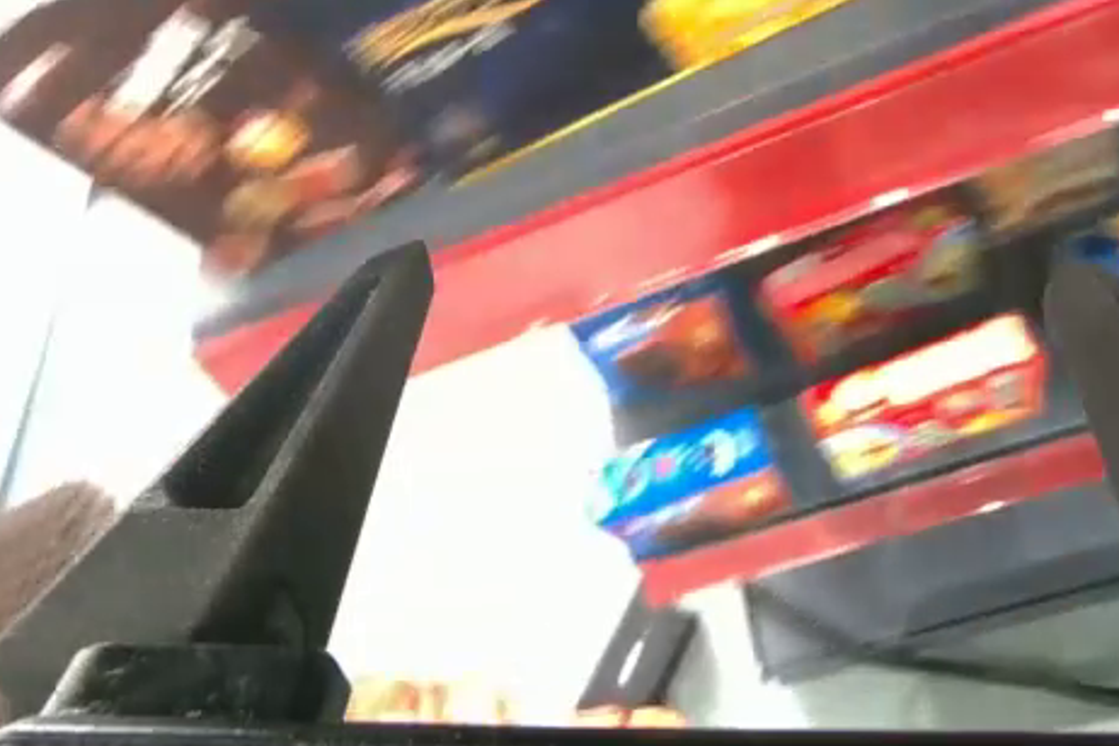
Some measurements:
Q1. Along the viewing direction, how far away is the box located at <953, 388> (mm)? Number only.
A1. 501

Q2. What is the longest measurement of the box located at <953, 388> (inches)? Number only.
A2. 5.7

